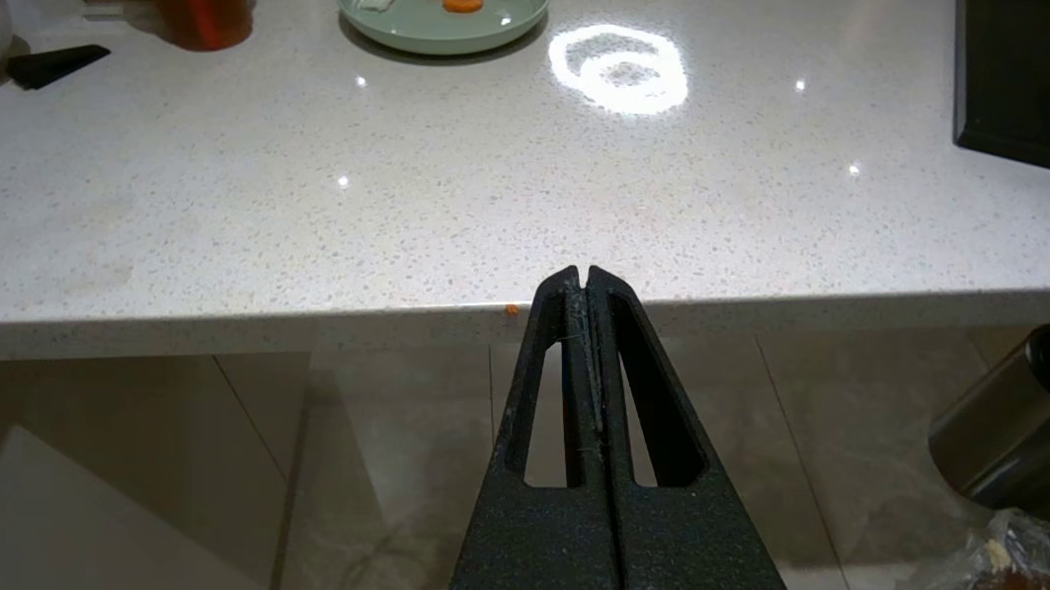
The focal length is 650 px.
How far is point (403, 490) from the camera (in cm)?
120.4
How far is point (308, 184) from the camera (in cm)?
44.8
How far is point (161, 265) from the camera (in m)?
0.393
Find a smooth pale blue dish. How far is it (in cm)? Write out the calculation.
Pixel: (420, 29)
Endpoints: (340, 6), (546, 6)
Size in pixels = 546 - 340 = 206 px
True size ≈ 18.7 cm
Depth = focal length * true size / size in pixels = 650 * 18.7 / 206 = 59.0 cm
